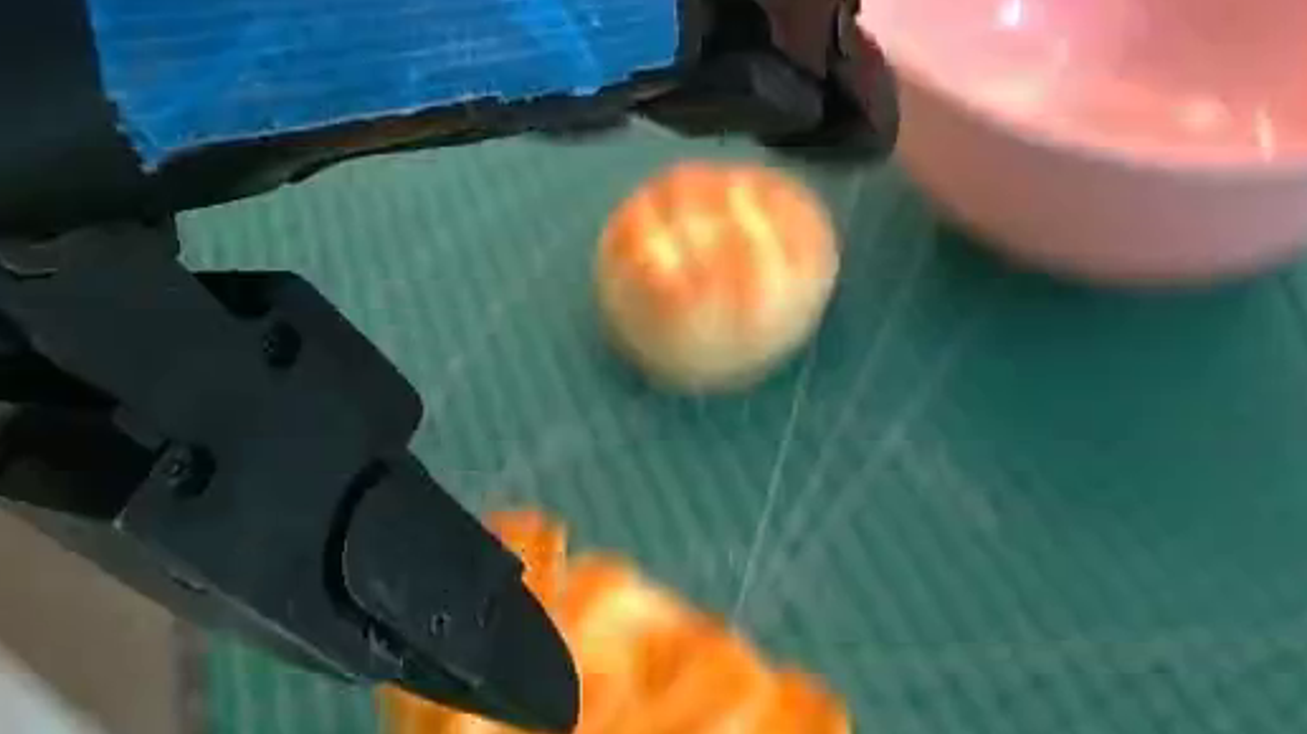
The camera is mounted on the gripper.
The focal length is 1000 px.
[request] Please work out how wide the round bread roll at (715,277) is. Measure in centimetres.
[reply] about 7.5 centimetres
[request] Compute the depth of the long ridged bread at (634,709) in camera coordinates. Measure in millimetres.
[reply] about 204 millimetres
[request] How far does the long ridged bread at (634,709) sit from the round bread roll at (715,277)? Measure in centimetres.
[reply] about 12.7 centimetres
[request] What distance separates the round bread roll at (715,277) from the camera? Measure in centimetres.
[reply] about 29.6 centimetres
